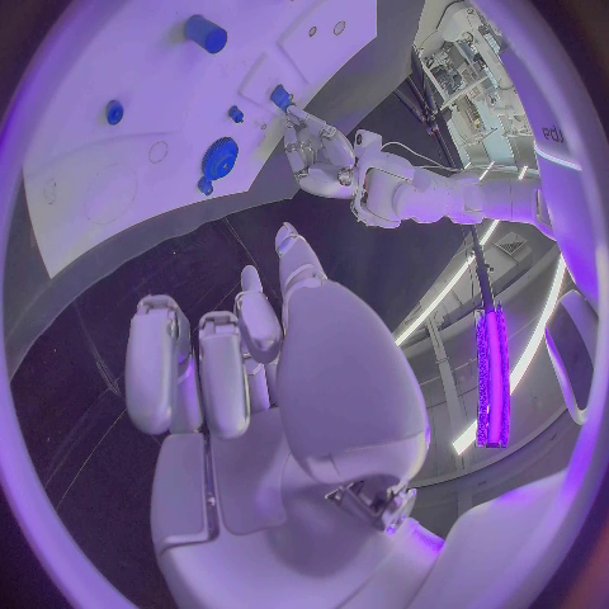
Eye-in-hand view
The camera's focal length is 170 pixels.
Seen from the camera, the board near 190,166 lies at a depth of 17.7 cm.
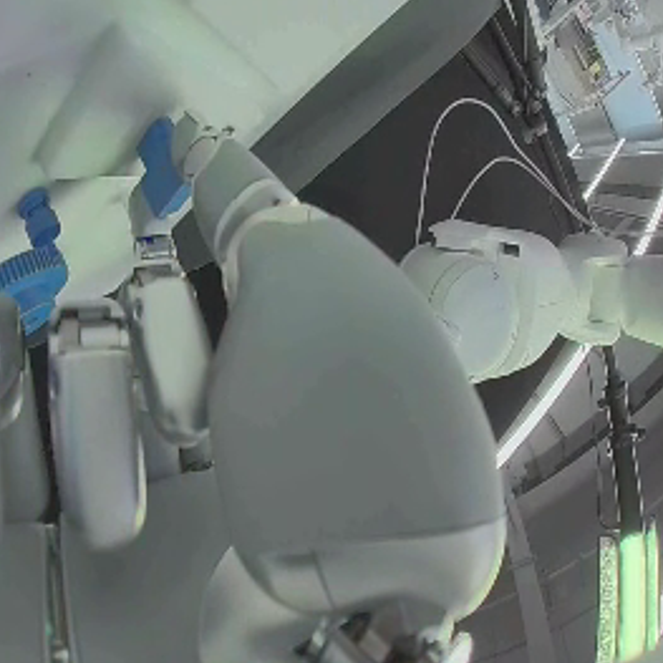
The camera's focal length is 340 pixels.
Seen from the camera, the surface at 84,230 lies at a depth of 14.5 cm.
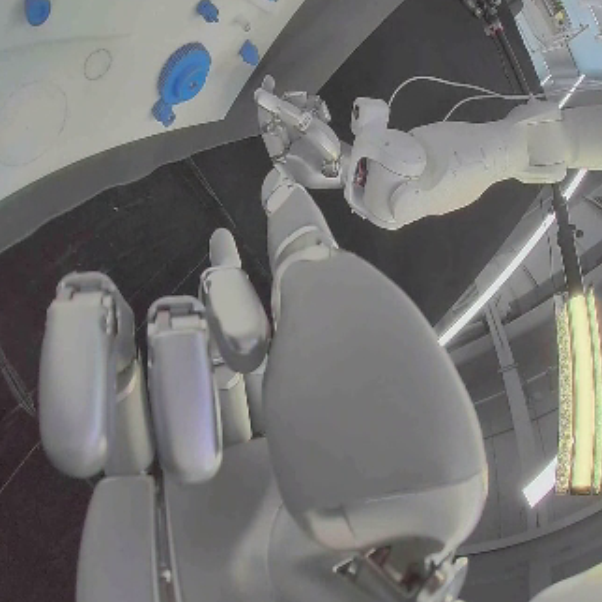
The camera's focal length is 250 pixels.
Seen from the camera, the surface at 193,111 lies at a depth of 28.3 cm.
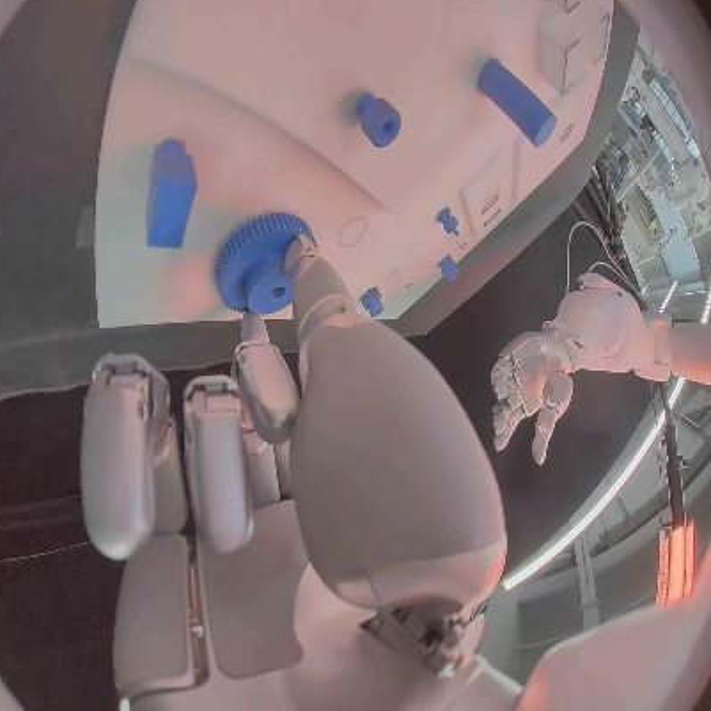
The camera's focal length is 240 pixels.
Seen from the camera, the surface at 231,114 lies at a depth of 6.0 cm.
